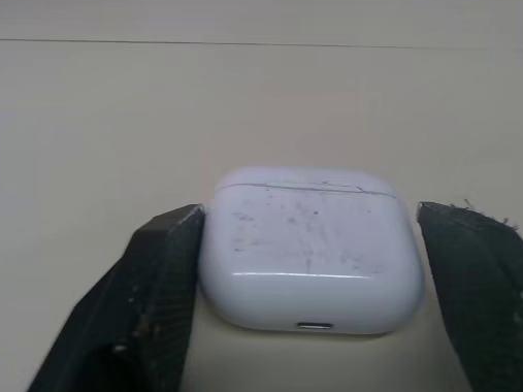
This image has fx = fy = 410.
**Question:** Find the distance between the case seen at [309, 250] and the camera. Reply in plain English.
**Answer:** The depth is 3.5 inches.

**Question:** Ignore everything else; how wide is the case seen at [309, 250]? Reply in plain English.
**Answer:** I'd say 1.9 inches.

